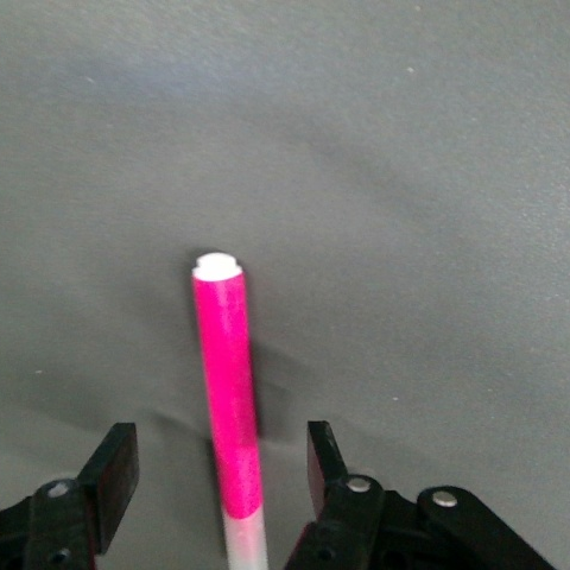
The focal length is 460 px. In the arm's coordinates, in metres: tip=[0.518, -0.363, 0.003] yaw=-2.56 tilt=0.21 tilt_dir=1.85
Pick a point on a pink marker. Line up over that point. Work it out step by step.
Pink marker: pixel (228, 393)
Spot straight below the gripper: (223, 464)
Error right in the image ≈ 0.004 m
Error up in the image ≈ 0.033 m
Image right, in the arm's axes = (cos(yaw), sin(yaw)) = (cos(-2.56), sin(-2.56)) = (-0.836, -0.549)
Image up, in the arm's axes = (-sin(yaw), cos(yaw)) = (0.549, -0.836)
Move = error right × image right + error up × image up = 0.004 × (-0.836, -0.549) + 0.033 × (0.549, -0.836) = (0.015, -0.030) m
New position = tip + move = (0.518, -0.363) + (0.015, -0.030) = (0.533, -0.393) m
Distance to move = √(0.015² + (-0.030)²) = 0.034 m
Lined up before moving (within 0.02 m)? 0.034 ≥ 0.02, so no
